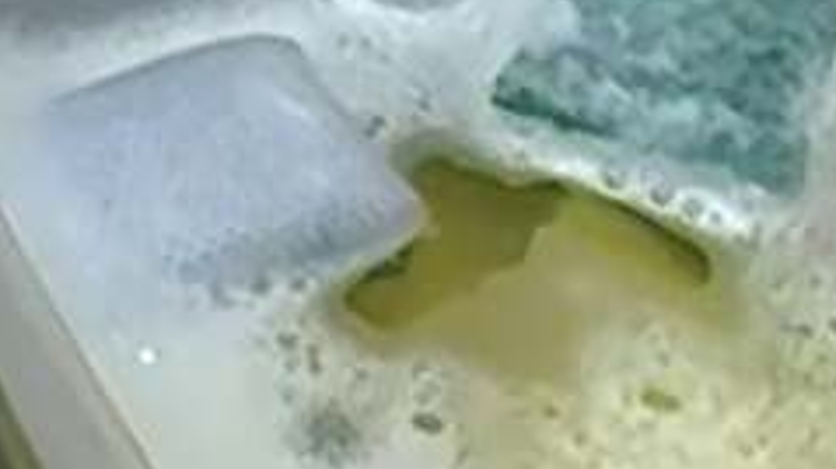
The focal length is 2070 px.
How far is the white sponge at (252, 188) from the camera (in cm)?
52.6
